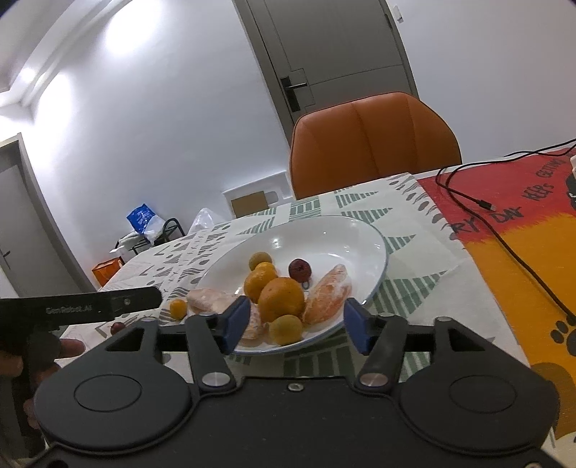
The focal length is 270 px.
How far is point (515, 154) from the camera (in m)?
0.43
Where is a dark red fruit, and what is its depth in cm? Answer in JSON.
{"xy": [298, 269], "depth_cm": 27.8}
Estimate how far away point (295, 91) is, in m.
1.47
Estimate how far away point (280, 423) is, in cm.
4.3
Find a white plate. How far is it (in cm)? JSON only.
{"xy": [327, 241], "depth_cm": 31.3}
